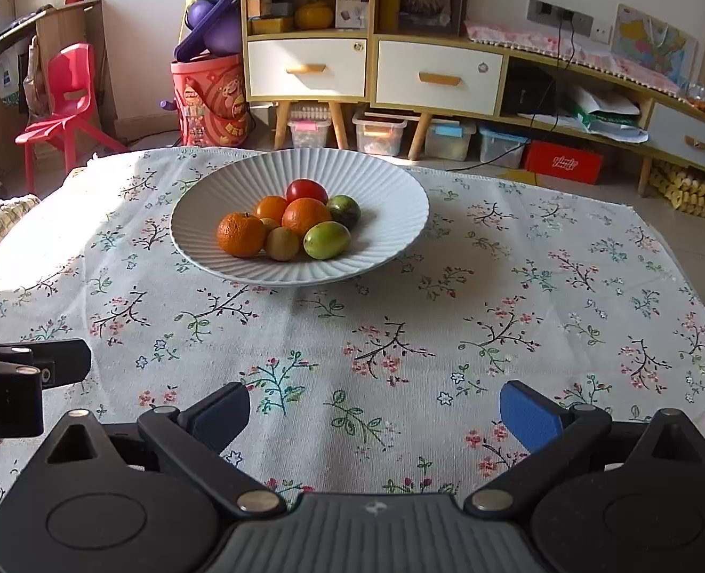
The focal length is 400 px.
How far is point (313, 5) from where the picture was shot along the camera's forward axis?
3.308 feet

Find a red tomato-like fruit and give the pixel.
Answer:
(307, 190)

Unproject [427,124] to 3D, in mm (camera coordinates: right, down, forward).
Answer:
(227, -499, 1135)

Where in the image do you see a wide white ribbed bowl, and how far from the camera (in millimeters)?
[399,186], 337 millimeters

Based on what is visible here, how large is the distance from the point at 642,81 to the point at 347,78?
93.9 centimetres

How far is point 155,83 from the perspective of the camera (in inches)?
52.39

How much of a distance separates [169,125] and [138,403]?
5.117ft

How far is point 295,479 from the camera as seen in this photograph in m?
0.180

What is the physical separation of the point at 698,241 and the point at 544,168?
0.647m

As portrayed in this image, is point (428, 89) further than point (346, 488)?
Yes

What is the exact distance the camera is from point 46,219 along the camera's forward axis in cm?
35.6

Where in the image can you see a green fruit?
[326,240]

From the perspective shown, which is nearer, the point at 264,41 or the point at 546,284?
the point at 546,284

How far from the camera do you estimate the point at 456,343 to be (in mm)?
252

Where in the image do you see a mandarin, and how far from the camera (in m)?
(240,235), 0.268 m

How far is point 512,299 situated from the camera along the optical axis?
288 mm

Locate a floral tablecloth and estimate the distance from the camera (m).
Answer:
[485,304], 0.284 m

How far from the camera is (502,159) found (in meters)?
1.189

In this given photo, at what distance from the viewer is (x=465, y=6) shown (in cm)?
103.6

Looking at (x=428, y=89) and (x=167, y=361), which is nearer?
(x=167, y=361)

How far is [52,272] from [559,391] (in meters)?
0.427

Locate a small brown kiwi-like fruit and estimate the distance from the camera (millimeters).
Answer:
[282,244], 277 millimeters

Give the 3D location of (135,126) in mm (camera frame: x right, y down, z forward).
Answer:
(-944, -688, 1433)
